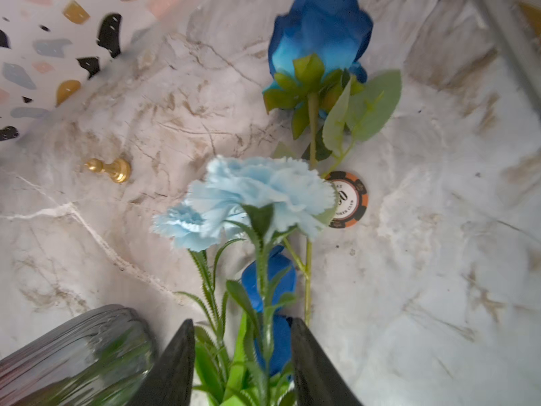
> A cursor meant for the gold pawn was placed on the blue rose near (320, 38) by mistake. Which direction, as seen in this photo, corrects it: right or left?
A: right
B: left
B
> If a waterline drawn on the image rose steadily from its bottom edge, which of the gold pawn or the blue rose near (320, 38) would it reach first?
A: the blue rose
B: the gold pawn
B
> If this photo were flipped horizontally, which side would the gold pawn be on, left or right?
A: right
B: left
A
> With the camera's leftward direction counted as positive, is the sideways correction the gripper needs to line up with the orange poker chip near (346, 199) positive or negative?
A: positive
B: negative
B
